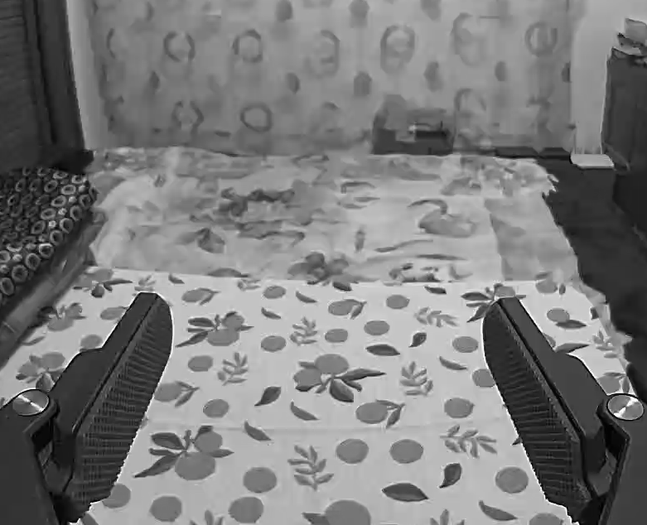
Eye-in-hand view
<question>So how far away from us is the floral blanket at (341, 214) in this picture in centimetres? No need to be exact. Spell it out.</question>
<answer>one hundred twenty-five centimetres</answer>
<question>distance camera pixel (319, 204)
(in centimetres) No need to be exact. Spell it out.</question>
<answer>one hundred twenty-nine centimetres</answer>
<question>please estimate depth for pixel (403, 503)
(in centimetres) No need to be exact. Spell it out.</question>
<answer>twenty-nine centimetres</answer>
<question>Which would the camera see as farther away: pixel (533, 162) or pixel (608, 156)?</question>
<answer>pixel (608, 156)</answer>
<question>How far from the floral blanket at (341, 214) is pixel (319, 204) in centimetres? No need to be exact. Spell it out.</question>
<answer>eight centimetres</answer>
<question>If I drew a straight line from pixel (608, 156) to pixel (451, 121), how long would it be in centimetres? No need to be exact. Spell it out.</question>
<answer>seventy-nine centimetres</answer>
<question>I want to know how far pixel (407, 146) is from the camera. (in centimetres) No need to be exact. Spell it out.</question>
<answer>one hundred ninety-three centimetres</answer>
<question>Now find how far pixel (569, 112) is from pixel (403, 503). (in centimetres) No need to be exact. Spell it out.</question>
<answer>two hundred sixteen centimetres</answer>
